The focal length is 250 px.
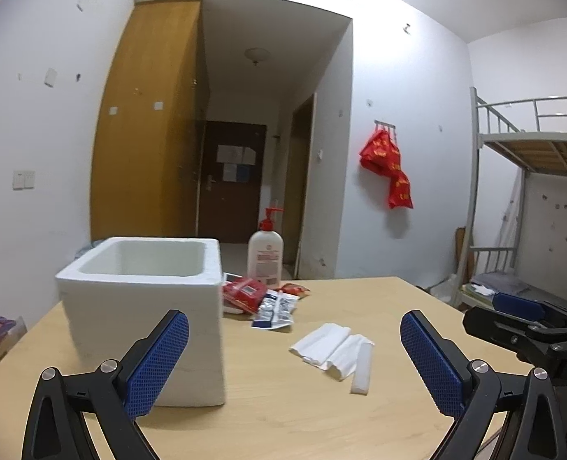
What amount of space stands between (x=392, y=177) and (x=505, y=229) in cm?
133.5

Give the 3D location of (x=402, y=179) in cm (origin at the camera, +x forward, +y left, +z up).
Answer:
(176.1, -90.5, 39.0)

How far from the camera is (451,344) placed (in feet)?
0.243

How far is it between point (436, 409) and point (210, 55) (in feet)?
11.146

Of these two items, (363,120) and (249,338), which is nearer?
(249,338)

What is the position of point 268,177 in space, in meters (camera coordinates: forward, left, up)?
(4.254, 0.265, 0.895)

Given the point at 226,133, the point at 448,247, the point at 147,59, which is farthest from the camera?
the point at 226,133

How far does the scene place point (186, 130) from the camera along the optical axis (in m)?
2.207

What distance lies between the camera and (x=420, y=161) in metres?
1.880

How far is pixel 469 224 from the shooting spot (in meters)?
1.325

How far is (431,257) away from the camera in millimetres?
2085

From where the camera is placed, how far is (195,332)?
211mm

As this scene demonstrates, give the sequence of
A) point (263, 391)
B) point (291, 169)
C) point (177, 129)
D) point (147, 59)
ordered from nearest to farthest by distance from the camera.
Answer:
point (263, 391) < point (147, 59) < point (177, 129) < point (291, 169)

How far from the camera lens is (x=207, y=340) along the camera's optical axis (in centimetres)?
21.7

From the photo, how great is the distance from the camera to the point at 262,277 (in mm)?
577

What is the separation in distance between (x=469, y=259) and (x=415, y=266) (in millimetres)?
591

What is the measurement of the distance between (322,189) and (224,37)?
1.929 meters

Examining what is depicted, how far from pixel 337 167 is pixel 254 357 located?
1741 mm

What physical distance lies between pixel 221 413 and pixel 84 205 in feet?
5.851

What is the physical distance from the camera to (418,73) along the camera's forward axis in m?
1.742

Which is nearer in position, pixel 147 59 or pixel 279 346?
pixel 279 346

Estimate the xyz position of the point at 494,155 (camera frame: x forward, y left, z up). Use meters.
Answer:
(1.801, -2.092, 0.774)

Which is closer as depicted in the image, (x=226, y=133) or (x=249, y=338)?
(x=249, y=338)
